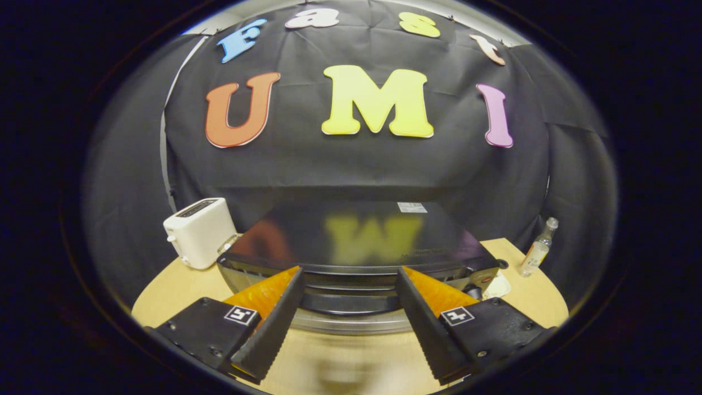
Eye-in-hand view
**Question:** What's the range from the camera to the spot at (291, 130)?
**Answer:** 46.4 cm.

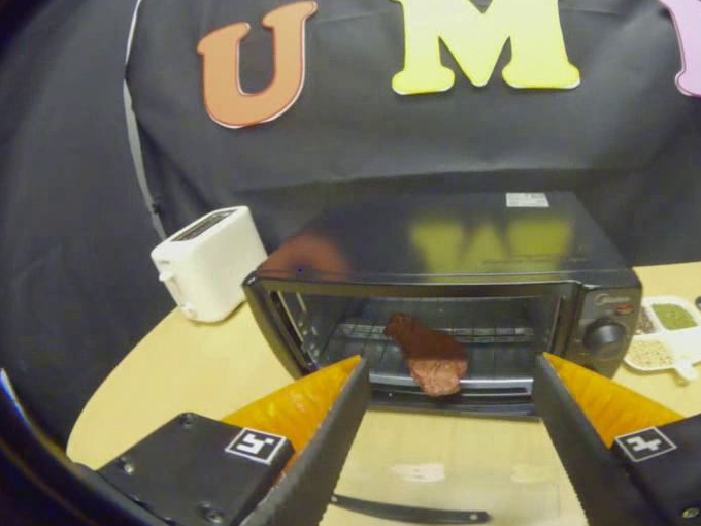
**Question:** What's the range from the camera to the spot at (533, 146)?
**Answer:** 46.1 cm.

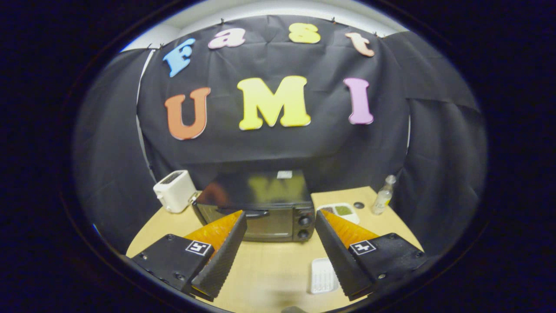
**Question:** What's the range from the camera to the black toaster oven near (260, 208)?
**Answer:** 29.5 cm.

